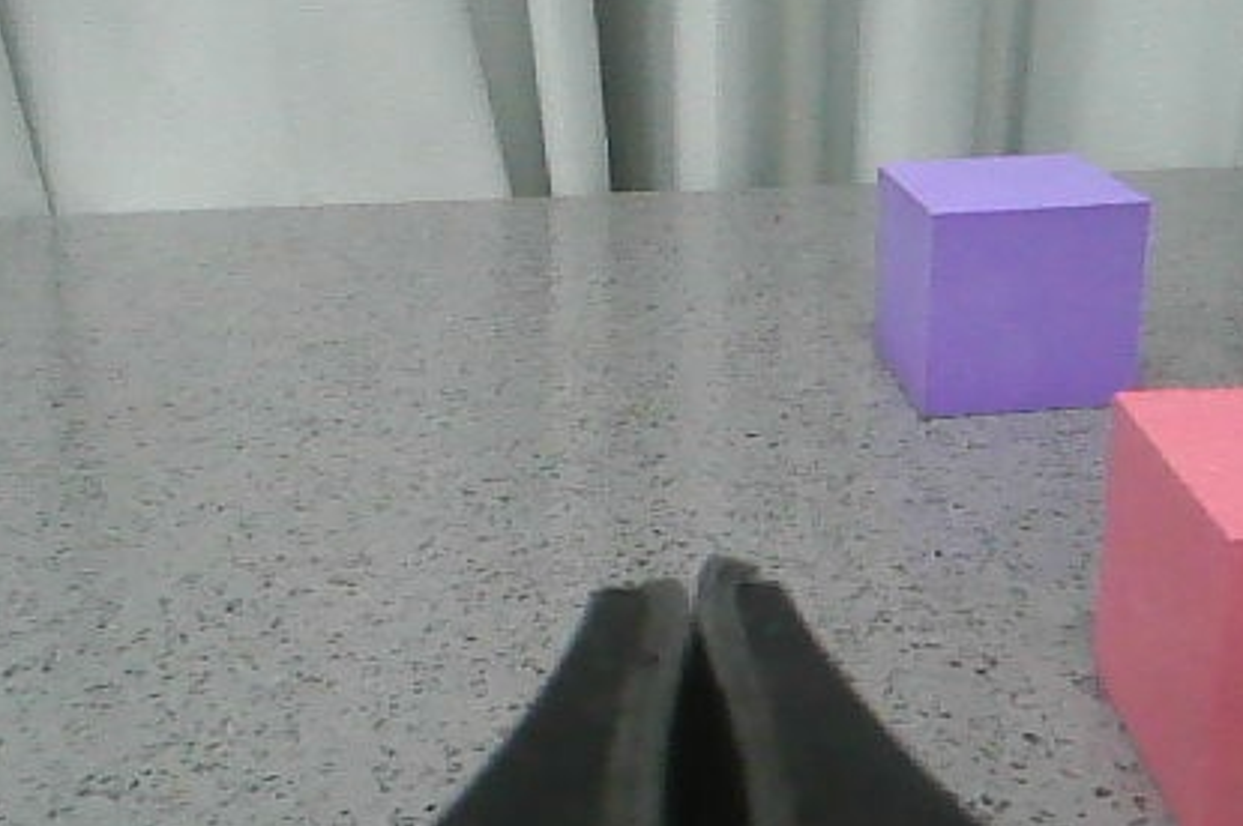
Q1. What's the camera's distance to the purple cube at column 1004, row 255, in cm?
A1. 39.7cm

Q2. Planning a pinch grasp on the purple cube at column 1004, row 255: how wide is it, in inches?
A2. 3.0in

